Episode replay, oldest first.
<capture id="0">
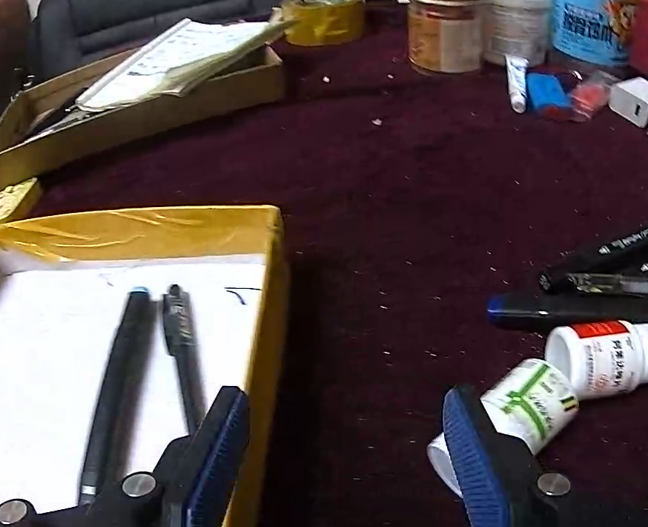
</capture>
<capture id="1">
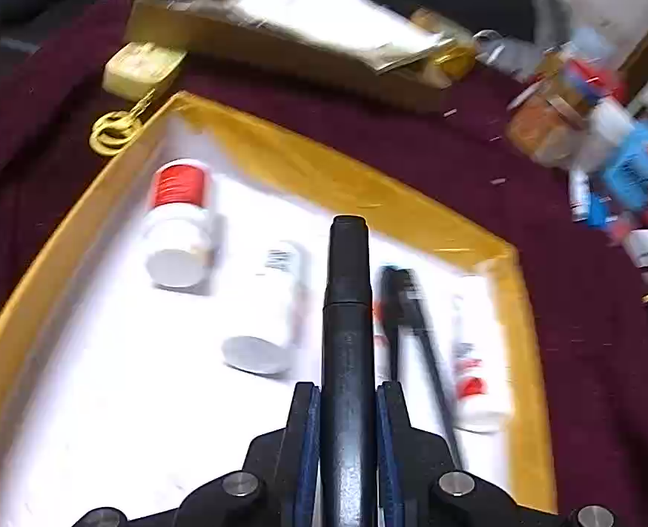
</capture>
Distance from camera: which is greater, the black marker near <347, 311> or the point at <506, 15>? The point at <506, 15>
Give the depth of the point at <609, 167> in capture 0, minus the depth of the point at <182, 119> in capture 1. 6.7 cm
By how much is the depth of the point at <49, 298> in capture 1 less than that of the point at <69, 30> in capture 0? 107.6 cm
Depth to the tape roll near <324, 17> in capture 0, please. 49.2 cm
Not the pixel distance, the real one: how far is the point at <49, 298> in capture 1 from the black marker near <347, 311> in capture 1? 11.7 cm
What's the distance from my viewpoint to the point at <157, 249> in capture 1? 18.1 cm
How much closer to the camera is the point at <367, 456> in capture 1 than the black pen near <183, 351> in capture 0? 11.6 cm
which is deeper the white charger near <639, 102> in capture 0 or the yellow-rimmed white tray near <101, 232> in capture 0 The white charger
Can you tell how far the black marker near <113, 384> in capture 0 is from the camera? 19.6 cm
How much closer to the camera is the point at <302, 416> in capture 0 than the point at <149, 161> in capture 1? 3.1 cm
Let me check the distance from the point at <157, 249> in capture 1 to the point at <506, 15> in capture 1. 160.0 cm
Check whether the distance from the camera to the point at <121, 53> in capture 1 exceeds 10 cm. Yes
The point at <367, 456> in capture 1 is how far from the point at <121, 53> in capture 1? 30.4 cm
